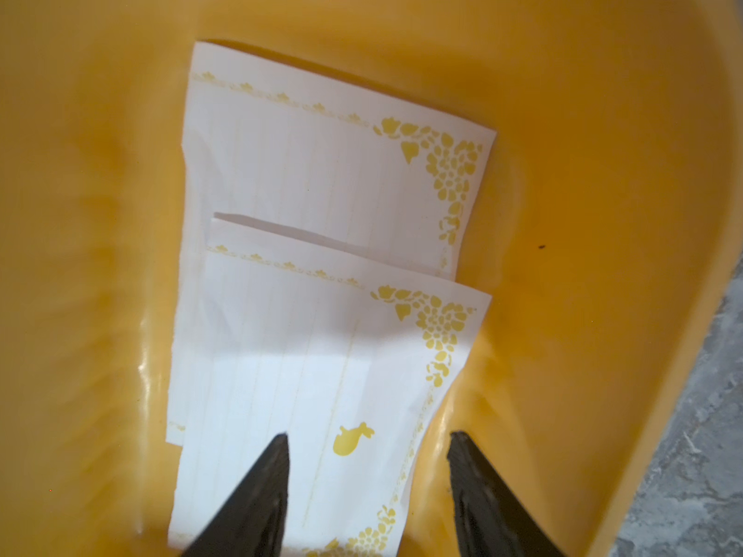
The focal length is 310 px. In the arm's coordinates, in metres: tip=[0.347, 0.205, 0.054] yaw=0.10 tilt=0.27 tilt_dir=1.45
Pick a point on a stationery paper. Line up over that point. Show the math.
Stationery paper: at (337, 339)
Where the gripper would land: (371, 392)
Gap right in the picture ≈ -0.014 m
Gap up in the picture ≈ 0.022 m
Picture right, in the arm's axes = (cos(yaw), sin(yaw)) = (cos(0.10), sin(0.10)) = (0.995, 0.100)
Picture up, in the arm's axes = (-sin(yaw), cos(yaw)) = (-0.100, 0.995)
Move = gap right × picture right + gap up × picture up = -0.014 × (0.995, 0.100) + 0.022 × (-0.100, 0.995) = (-0.016, 0.020) m
Goal = tip + move = (0.347, 0.205) + (-0.016, 0.020) = (0.331, 0.225) m
Distance to move = √((-0.016)² + 0.020²) = 0.026 m
Lined up already (within 0.02 m)? 0.026 ≥ 0.02, so no
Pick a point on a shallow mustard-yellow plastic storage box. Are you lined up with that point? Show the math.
Shallow mustard-yellow plastic storage box: at (34, 490)
Where the gripper would land: (371, 392)
Gap right in the picture ≈ -0.106 m
Gap up in the picture ≈ -0.013 m
Picture right, in the arm's axes = (cos(yaw), sin(yaw)) = (cos(0.10), sin(0.10)) = (0.995, 0.100)
Picture up, in the arm's axes = (-sin(yaw), cos(yaw)) = (-0.100, 0.995)
Move = gap right × picture right + gap up × picture up = -0.106 × (0.995, 0.100) + (-0.013) × (-0.100, 0.995) = (-0.104, -0.024) m
Goal = tip + move = (0.347, 0.205) + (-0.104, -0.024) = (0.243, 0.181) m
Distance to move = √((-0.104)² + (-0.024)²) = 0.107 m
Lined up (within 0.02 m)? 0.107 ≥ 0.02, so no
